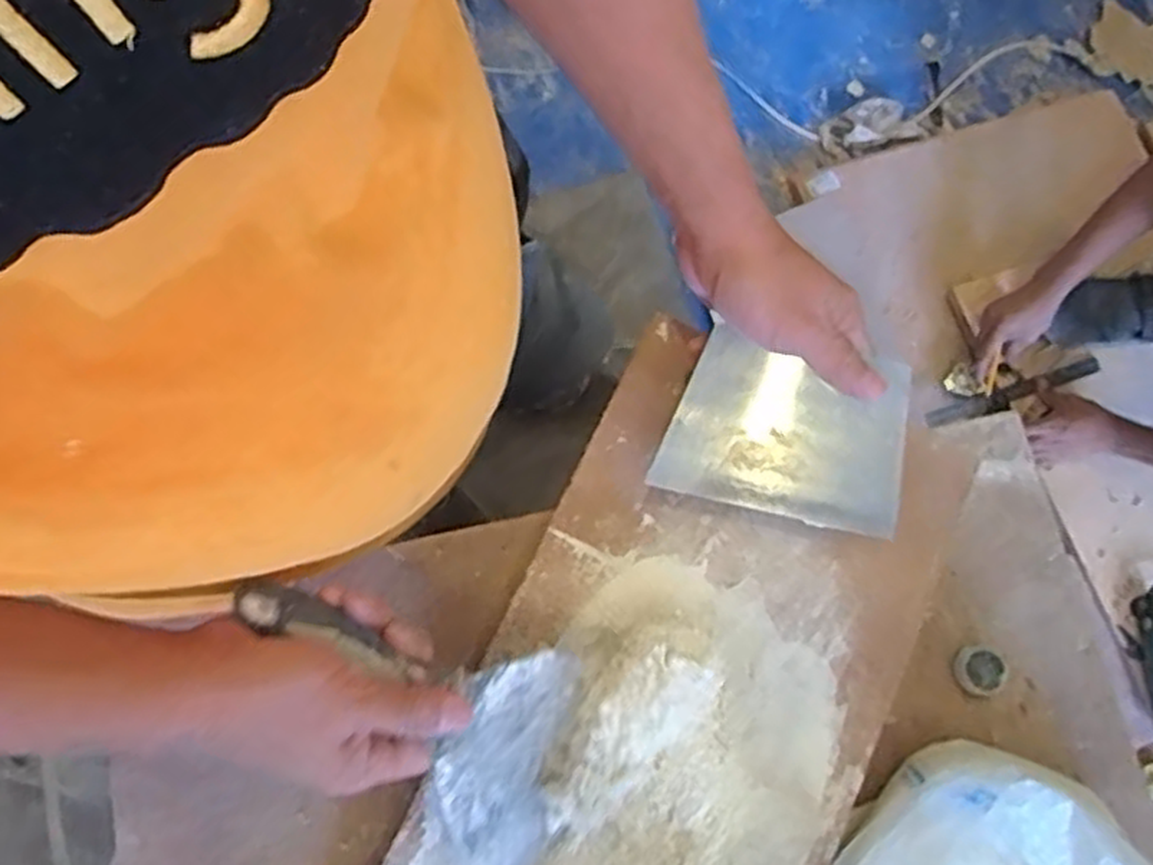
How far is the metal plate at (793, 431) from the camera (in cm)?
48.8
